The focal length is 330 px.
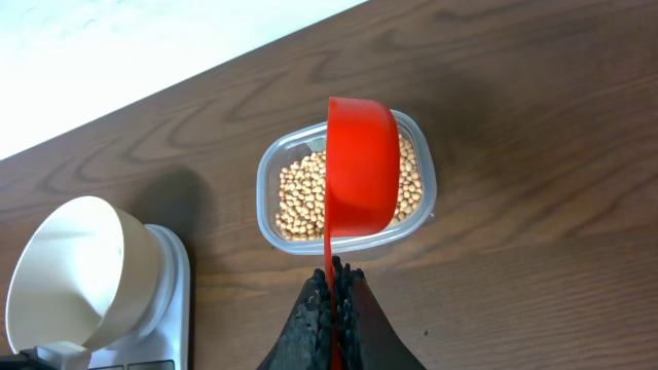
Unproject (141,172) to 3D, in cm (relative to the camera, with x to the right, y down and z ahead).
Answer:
(-27.7, -1.7, 49.8)

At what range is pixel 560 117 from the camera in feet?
1.013

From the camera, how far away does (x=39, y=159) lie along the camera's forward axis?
2.020ft

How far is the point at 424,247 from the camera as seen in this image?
0.315m

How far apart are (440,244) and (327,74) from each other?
0.829 ft

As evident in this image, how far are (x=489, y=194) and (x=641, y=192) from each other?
111 mm

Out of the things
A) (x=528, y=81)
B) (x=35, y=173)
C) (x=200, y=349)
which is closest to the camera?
(x=528, y=81)

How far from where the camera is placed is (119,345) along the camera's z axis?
0.374 meters

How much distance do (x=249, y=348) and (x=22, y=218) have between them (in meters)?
0.517

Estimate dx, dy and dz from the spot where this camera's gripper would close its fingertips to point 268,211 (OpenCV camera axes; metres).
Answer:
(-0.053, -0.009, 0.218)

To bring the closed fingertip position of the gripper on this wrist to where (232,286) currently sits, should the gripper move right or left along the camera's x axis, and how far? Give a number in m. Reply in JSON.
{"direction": "left", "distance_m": 0.105}

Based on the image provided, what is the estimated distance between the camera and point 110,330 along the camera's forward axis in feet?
1.028

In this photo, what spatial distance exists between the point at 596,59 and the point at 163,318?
516 millimetres

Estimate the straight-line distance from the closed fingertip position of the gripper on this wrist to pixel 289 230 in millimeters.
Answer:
212

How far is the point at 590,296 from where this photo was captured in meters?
0.257

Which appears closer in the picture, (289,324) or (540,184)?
(289,324)

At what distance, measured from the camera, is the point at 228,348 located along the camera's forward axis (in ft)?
1.159

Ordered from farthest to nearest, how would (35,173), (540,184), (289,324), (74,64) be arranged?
(35,173) > (74,64) > (540,184) > (289,324)

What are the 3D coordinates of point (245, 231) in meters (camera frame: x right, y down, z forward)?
(-0.096, 0.057, 0.394)

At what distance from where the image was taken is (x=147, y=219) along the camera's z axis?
18.14 inches

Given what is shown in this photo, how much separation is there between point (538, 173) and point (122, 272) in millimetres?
393

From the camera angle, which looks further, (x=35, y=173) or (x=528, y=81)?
(x=35, y=173)

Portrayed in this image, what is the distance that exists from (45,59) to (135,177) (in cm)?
19.8

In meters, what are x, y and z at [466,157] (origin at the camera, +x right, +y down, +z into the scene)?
(0.138, -0.025, 0.329)

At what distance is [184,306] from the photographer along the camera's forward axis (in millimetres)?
371

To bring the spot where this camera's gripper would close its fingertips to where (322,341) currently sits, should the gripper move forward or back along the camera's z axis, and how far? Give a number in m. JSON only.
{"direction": "back", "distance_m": 0.028}
